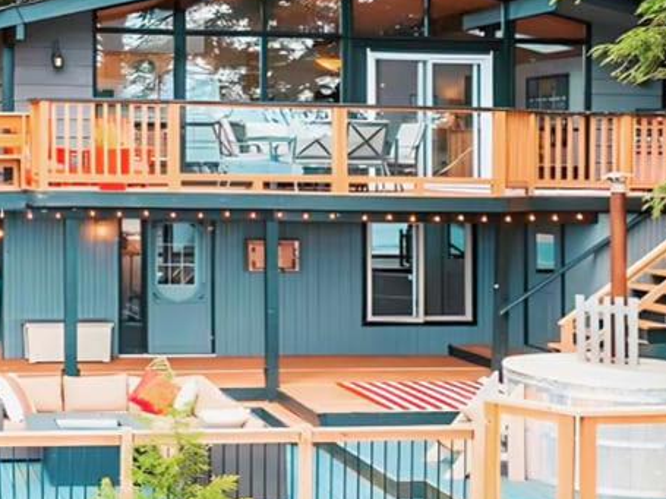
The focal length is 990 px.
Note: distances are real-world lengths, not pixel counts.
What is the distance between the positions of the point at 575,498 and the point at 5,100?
28.0 ft

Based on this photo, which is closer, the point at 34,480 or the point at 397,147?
the point at 34,480

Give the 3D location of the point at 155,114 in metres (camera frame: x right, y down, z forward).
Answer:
(-2.03, -1.54, 11.20)

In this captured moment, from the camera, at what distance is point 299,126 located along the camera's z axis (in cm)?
1193

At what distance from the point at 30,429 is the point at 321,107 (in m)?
5.20

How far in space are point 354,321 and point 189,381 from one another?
503cm

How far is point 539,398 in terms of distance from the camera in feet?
27.4

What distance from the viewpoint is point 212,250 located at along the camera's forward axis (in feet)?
44.3

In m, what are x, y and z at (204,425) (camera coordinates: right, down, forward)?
(-1.03, 1.39, 7.91)

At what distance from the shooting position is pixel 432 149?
41.0ft

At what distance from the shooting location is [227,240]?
13.6 metres

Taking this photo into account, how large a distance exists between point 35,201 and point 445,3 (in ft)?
21.2

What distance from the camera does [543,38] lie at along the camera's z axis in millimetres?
14495

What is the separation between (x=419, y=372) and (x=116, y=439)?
673cm

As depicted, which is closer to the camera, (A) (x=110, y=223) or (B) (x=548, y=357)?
(B) (x=548, y=357)

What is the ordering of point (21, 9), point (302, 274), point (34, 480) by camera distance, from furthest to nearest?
point (302, 274), point (21, 9), point (34, 480)

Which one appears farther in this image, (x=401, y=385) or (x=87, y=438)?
(x=401, y=385)

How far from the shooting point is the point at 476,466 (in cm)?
738

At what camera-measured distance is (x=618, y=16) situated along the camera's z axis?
14.3 meters

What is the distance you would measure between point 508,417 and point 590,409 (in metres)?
1.12

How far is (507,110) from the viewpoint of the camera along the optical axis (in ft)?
39.4

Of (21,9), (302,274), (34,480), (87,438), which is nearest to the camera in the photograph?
(87,438)

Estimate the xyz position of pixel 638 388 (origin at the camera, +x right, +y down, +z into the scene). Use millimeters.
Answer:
(2348, 1067, 8016)
